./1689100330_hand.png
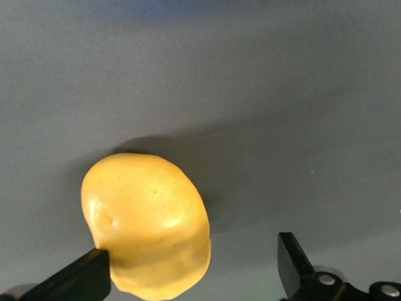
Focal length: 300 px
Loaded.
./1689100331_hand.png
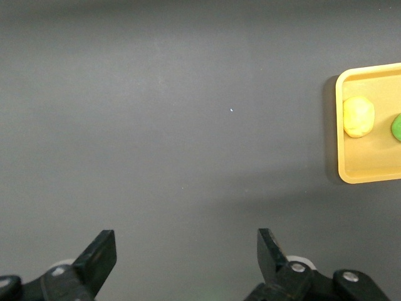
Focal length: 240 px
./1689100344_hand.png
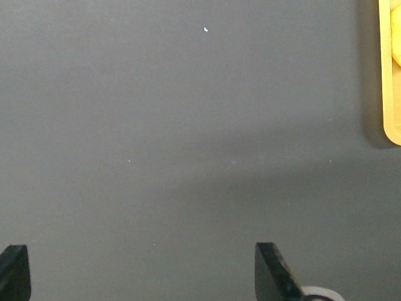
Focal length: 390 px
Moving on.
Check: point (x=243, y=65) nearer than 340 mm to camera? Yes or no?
no
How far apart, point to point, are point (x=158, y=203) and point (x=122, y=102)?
170 mm
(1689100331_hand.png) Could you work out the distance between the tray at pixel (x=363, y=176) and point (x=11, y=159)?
870 mm
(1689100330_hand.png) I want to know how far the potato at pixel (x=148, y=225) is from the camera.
139 mm
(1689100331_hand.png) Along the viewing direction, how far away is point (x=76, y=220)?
634 mm
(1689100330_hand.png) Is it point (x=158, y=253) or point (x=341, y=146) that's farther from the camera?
point (x=341, y=146)
